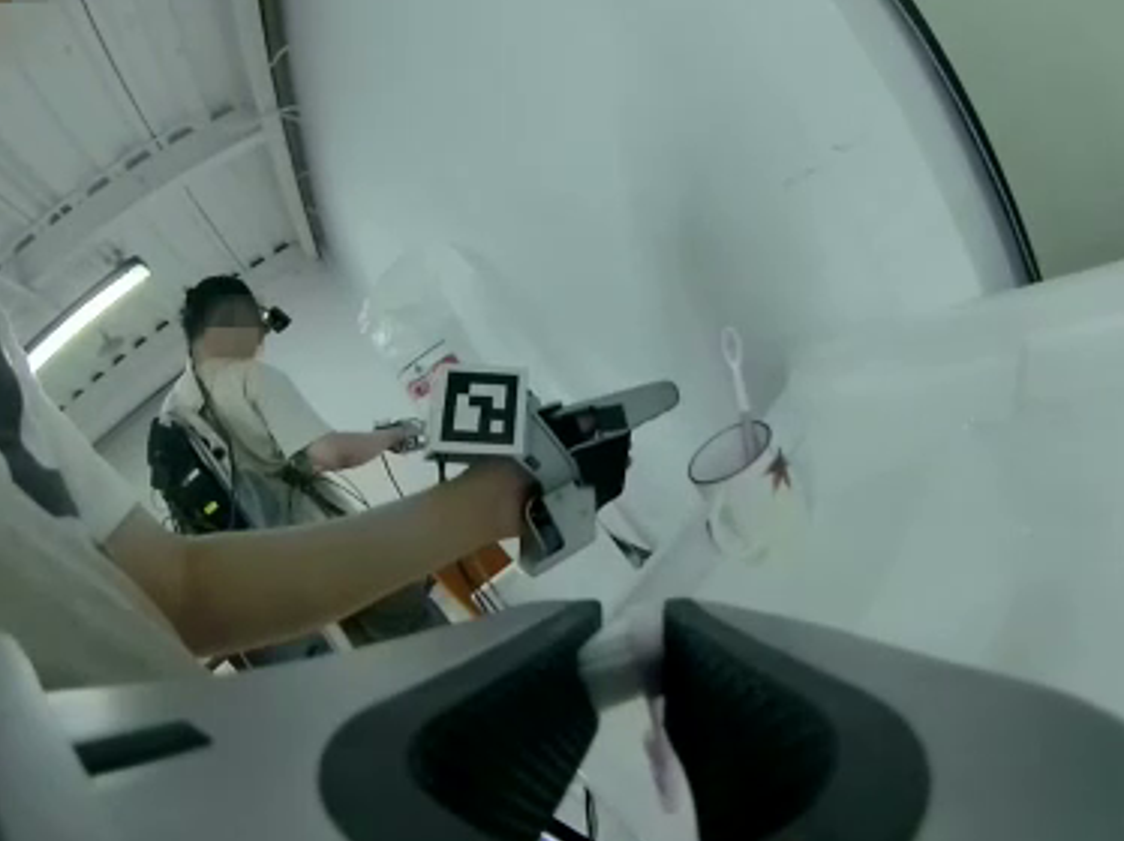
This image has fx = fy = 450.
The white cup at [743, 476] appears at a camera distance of 12.8 inches.
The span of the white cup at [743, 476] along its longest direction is 4.2 inches.
